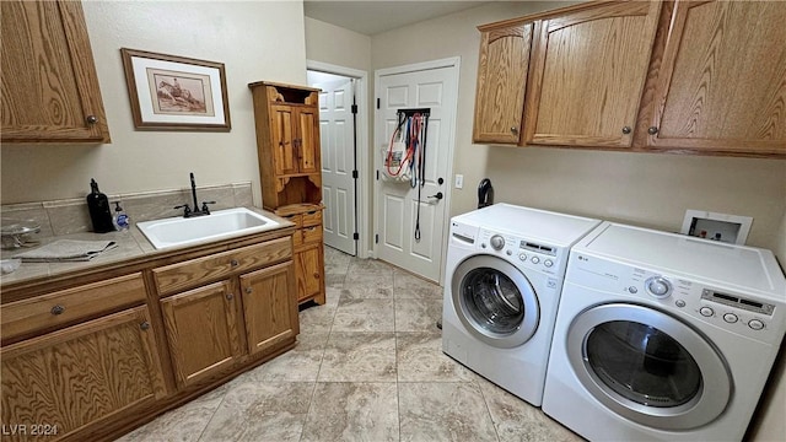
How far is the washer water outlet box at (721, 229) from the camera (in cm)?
161.3
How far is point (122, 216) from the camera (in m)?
1.721
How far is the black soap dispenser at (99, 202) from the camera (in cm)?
164.6
